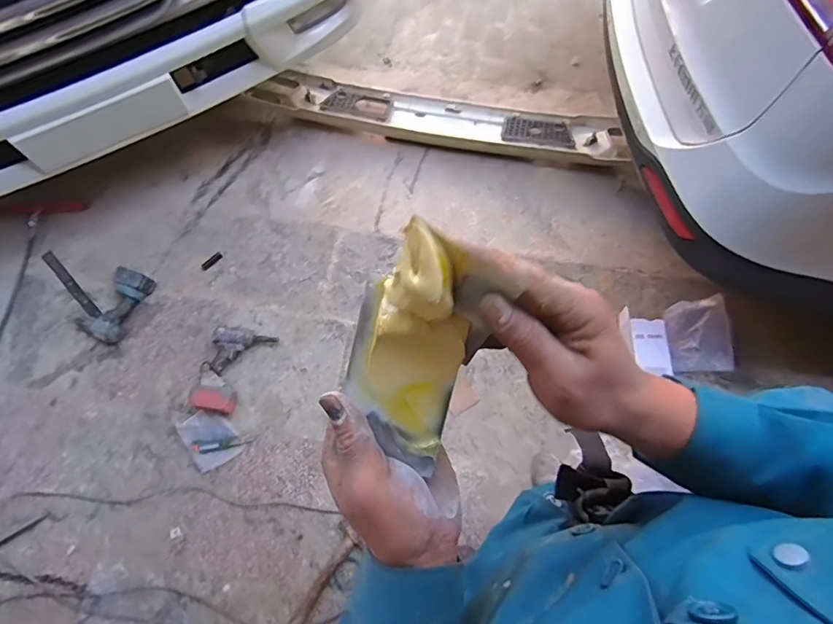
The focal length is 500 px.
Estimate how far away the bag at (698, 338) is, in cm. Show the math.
Opposite edges: (717, 293), (717, 372)
True size across the line of sight ≈ 23.7 cm
Size in pixels = 372 − 293 = 79 px
Distance from the camera = focal length × true size / size in pixels = 500 × 23.7 / 79 = 150.0 cm
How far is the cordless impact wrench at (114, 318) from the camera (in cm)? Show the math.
Opposite edges: (138, 271), (93, 338)
True size across the line of sight ≈ 25.7 cm
Size in pixels = √((138 − 93)² + (338 − 271)²) = 81 px
Distance from the camera = focal length × true size / size in pixels = 500 × 25.7 / 81 = 158.6 cm
